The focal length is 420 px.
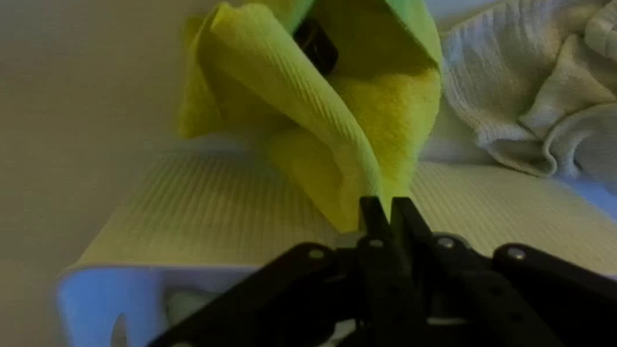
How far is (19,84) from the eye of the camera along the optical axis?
33.2 cm

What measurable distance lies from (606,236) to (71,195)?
0.429 metres

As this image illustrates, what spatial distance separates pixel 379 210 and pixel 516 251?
4.8cm

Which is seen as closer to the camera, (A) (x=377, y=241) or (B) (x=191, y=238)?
(A) (x=377, y=241)

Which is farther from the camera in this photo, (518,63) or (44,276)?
(44,276)

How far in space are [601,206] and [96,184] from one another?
0.478 m

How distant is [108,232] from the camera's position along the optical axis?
0.254 metres

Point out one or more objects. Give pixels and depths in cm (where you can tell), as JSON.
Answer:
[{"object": "basket", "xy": [194, 218], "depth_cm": 27.5}, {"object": "green towel", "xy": [395, 112]}, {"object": "white towel", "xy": [569, 83], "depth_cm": 32.5}]

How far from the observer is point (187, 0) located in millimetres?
307

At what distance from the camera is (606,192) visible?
0.403 m

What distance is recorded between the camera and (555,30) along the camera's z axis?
327 mm

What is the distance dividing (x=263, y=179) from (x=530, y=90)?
232 millimetres

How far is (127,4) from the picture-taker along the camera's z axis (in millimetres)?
307

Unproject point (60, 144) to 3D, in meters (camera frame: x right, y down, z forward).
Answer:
(-0.209, -0.024, 0.359)

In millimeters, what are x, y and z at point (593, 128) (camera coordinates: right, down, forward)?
(230, -37, 340)

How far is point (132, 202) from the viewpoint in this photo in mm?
289

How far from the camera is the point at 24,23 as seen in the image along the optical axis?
310mm

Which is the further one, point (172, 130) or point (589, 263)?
point (172, 130)
